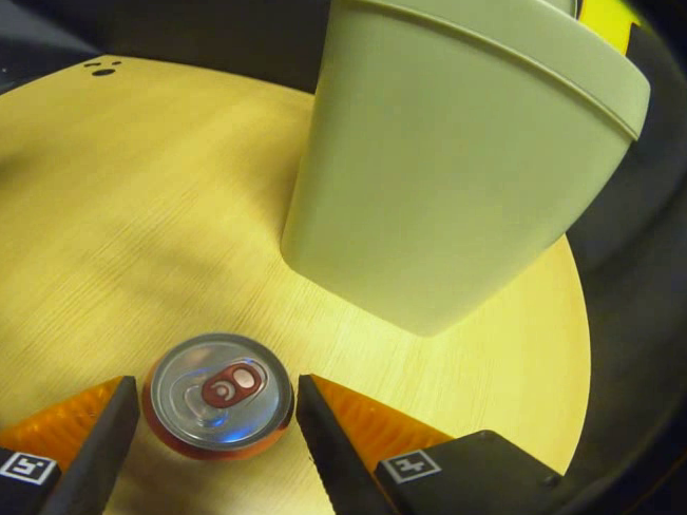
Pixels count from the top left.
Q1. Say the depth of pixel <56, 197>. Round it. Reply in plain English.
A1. I'd say 26 cm.

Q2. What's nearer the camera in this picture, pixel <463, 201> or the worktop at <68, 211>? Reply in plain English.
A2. Pixel <463, 201> is the nearer one.

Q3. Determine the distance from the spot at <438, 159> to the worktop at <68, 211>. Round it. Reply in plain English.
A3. Around 34 cm.

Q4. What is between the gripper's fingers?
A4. A drink can with a red pull tab is between the gripper's fingers.

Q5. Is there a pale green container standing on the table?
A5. Yes, a pale green container is standing on the table.

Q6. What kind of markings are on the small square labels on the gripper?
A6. Black-and-white square marker patterns

